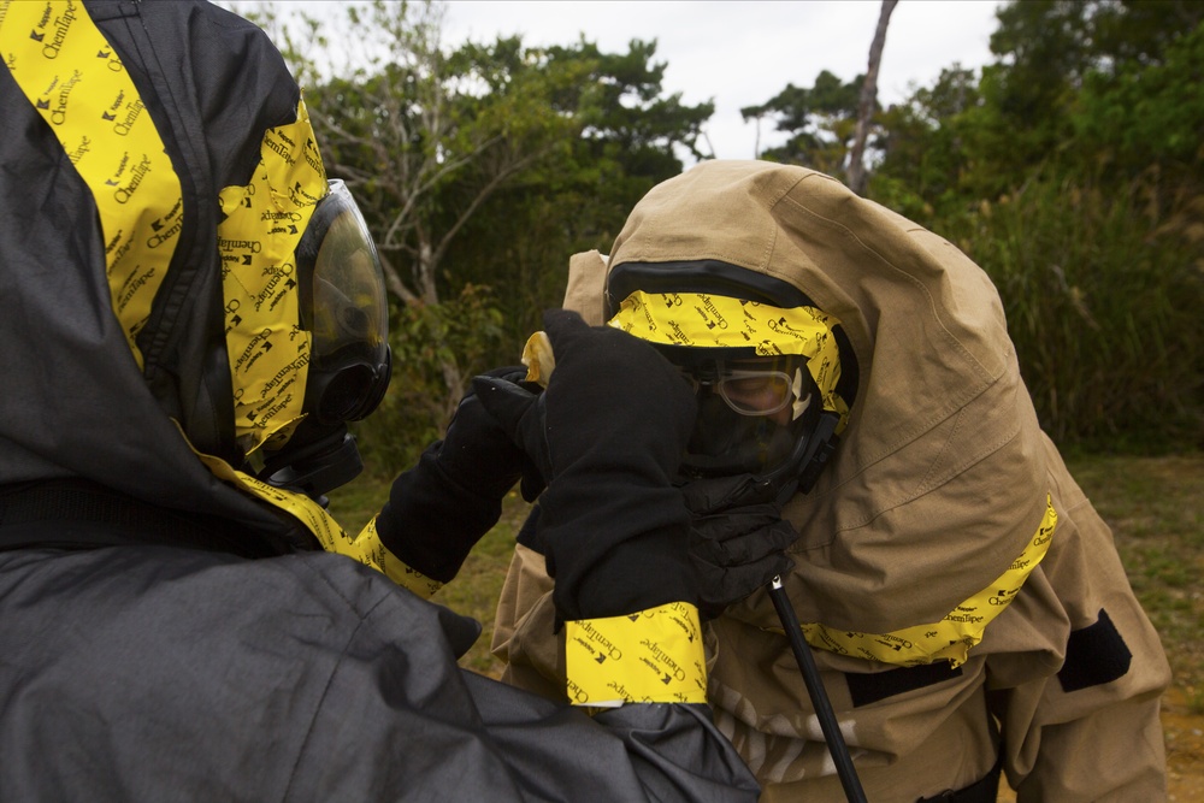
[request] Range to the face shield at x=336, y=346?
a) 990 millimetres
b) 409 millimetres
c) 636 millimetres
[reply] a
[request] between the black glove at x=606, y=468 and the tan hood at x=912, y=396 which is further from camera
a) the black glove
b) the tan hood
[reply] b
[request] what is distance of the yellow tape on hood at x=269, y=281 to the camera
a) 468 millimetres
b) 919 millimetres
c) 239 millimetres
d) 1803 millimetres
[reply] b
